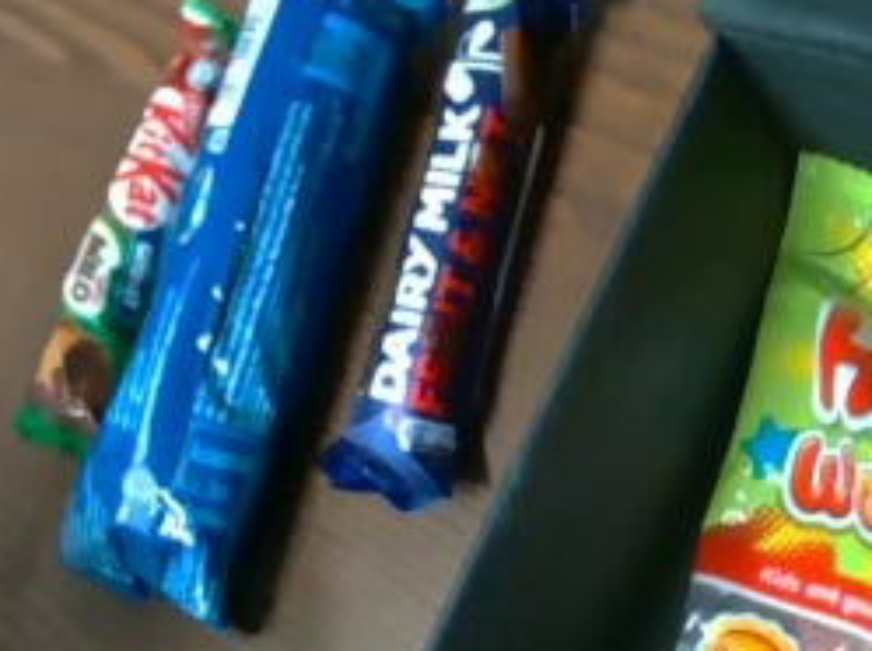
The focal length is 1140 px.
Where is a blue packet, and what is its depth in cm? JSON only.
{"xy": [330, 33], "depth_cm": 28.5}
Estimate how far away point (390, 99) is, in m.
0.297
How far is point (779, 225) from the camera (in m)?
0.228
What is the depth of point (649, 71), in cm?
28.2
